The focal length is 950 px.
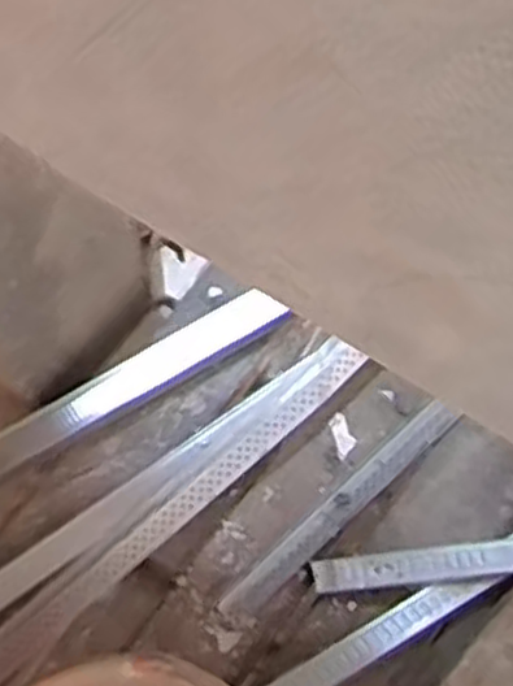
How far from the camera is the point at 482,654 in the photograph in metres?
0.793

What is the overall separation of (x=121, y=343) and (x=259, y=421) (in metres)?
0.190

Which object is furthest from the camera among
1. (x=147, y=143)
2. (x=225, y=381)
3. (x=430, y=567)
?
(x=225, y=381)

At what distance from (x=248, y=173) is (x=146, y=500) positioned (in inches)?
22.19

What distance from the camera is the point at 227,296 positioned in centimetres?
96.8

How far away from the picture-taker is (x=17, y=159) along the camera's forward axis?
67.0cm

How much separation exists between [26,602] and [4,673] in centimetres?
6.6

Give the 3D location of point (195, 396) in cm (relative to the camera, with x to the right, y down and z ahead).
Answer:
(-6.0, 5.4, 93.5)

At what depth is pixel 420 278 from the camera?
12.58 inches

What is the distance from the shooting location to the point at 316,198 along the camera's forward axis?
31.7 cm

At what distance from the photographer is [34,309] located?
805 millimetres

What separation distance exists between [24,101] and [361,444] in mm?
604

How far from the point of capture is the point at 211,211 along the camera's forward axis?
1.217 ft

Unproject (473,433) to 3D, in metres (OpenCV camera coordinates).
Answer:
(0.213, 0.090, 0.941)

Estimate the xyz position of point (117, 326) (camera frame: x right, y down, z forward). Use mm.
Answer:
(-139, -15, 952)

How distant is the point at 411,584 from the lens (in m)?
0.825

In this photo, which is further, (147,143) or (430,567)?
(430,567)

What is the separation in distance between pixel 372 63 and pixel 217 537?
67.9 centimetres

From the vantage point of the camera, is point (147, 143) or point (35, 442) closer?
point (147, 143)

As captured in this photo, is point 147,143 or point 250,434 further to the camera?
point 250,434

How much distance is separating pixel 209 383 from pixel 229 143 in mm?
628

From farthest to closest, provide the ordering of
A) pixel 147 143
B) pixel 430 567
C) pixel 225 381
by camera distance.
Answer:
pixel 225 381 > pixel 430 567 > pixel 147 143

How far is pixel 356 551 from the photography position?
856mm
